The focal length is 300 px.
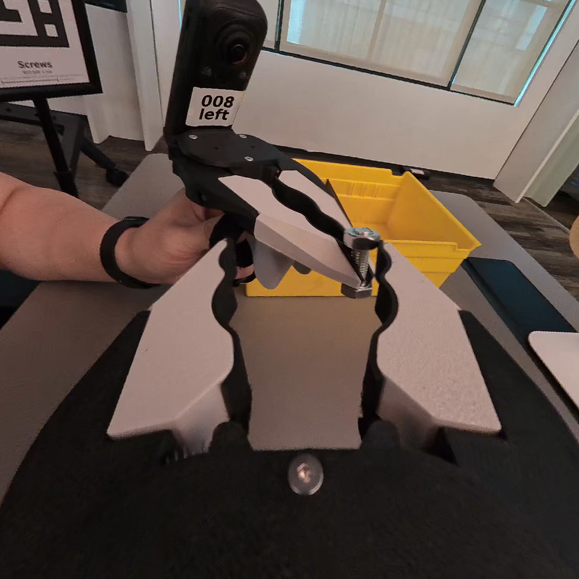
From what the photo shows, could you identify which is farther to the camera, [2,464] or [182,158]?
[2,464]

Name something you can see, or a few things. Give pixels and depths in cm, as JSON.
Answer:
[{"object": "black stand", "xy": [60, 148], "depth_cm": 73.8}, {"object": "bolt", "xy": [362, 247], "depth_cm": 14.6}, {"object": "yellow bin", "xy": [417, 216], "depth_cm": 46.0}]

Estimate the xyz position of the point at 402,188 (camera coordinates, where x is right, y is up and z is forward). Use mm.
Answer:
(199, 180, 499)

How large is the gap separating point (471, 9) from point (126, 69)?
8.722ft

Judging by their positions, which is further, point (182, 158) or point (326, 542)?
point (182, 158)

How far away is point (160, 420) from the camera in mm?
66

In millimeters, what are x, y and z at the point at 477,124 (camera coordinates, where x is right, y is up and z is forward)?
(1805, 1596, 2622)

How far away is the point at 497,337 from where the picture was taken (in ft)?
1.261

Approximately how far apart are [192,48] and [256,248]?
11.8 centimetres

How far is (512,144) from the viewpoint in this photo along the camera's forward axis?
2.761 metres

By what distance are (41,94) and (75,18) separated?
17.2 cm

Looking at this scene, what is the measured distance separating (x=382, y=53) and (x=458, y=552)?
3087mm

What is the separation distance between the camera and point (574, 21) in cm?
208.7

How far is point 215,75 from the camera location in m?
0.179

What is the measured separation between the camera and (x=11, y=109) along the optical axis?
127.3cm

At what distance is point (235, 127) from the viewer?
257.4cm

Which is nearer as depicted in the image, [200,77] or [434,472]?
[434,472]

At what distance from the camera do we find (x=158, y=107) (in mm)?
2367
